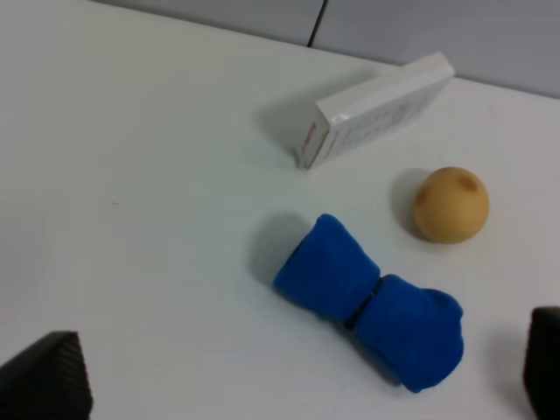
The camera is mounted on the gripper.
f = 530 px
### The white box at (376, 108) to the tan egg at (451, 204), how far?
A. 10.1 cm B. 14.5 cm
A. 10.1 cm

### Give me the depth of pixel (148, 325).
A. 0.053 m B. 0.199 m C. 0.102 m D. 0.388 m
D. 0.388 m

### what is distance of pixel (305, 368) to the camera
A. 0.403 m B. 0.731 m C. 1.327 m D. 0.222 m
A. 0.403 m

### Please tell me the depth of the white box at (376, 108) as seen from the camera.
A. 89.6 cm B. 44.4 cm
B. 44.4 cm

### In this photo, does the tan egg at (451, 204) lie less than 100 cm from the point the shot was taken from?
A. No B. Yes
B. Yes

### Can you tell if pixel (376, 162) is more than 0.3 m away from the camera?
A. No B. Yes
B. Yes

